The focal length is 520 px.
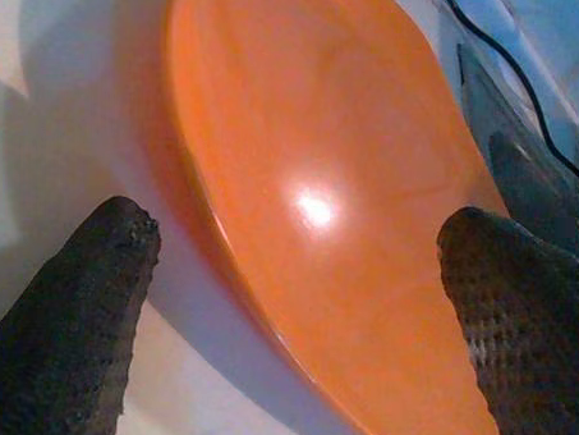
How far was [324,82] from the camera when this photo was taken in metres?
0.197

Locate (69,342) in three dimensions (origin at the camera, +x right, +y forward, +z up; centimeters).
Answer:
(-2.7, 6.2, -1.5)

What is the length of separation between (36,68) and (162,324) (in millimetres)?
68

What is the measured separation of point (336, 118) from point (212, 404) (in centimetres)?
11.7

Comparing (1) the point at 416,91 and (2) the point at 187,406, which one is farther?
(1) the point at 416,91

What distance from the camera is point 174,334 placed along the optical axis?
0.377ft

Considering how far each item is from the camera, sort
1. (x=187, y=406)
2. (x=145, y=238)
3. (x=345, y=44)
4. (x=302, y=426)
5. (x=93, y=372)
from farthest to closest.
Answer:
(x=345, y=44) > (x=302, y=426) > (x=187, y=406) > (x=145, y=238) > (x=93, y=372)

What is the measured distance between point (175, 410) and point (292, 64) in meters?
0.122

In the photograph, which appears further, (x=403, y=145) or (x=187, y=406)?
(x=403, y=145)

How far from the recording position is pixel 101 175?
11.8cm

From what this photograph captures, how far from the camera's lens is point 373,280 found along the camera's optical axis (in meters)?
0.166

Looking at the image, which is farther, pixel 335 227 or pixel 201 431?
pixel 335 227

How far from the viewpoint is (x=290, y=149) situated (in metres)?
0.165

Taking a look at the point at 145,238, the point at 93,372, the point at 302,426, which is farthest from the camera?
the point at 302,426

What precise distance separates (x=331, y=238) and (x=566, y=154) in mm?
507

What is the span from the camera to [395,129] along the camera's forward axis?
22.9 cm

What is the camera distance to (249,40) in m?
0.165

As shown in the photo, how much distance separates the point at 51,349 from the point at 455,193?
21.4 centimetres

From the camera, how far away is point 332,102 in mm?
197

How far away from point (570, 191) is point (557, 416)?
56.4cm

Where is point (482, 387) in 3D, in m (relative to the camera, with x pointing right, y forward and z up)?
(0.032, 0.091, -0.029)

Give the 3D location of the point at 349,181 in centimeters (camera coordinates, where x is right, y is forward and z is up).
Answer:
(2.1, 18.5, 1.3)

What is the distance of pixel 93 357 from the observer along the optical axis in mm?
67
